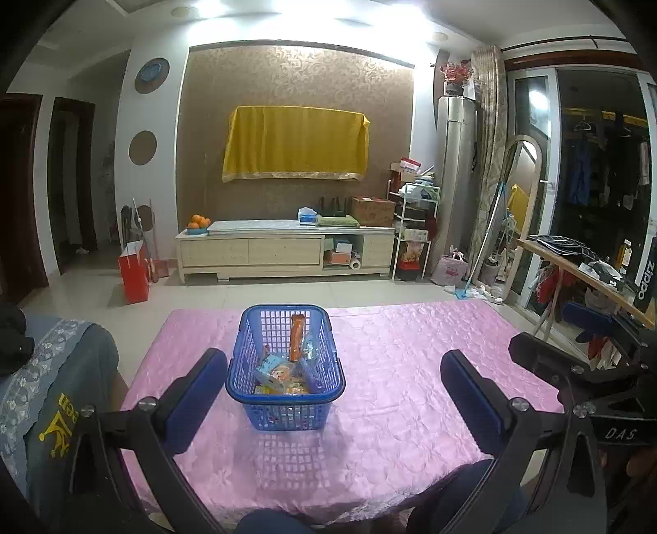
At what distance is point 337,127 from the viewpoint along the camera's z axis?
1.787 metres

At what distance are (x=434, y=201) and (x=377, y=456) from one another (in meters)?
1.933

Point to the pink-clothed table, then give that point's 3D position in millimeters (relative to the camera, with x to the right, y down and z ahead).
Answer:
(410, 369), at (187, 225, 551)

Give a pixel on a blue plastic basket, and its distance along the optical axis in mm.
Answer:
[283, 415], 347 mm

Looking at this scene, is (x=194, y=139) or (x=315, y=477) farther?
(x=194, y=139)

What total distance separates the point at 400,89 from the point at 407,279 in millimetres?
1758

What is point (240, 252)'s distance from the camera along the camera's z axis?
1.747 meters

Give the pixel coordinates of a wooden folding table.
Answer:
[563,263]

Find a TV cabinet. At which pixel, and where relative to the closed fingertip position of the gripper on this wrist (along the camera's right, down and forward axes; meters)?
[283,250], offset (-0.357, -0.217, 1.696)

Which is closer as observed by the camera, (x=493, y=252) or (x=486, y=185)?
(x=486, y=185)

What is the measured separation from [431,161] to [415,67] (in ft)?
3.257

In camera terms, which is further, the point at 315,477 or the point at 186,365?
the point at 186,365

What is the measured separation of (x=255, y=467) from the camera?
30.3cm

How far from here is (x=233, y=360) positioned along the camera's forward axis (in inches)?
14.63

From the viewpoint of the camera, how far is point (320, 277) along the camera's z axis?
2.028m

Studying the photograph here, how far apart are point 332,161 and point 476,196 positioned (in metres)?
1.314

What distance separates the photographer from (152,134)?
1464 millimetres

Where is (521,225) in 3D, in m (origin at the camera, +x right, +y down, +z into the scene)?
(2.334, -0.616, 2.427)

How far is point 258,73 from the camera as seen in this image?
4.933 ft

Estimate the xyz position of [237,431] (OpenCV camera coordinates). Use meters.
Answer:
(-0.169, 0.276, 0.363)

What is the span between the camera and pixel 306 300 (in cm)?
169.9
